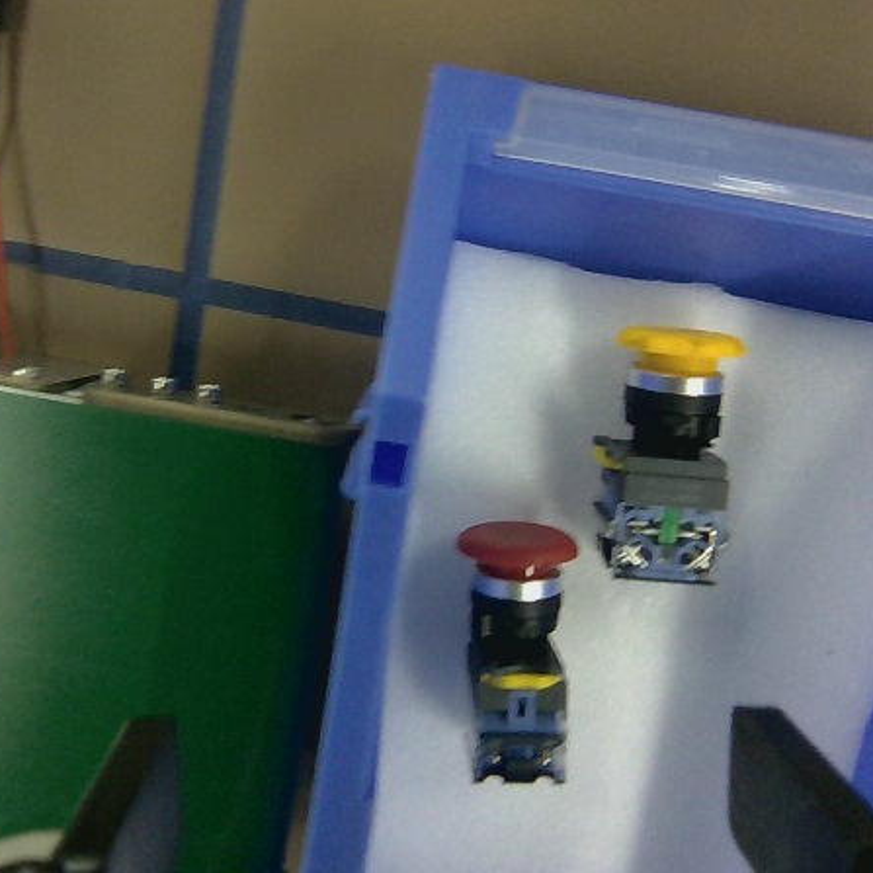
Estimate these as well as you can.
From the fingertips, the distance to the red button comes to 4.8 in.
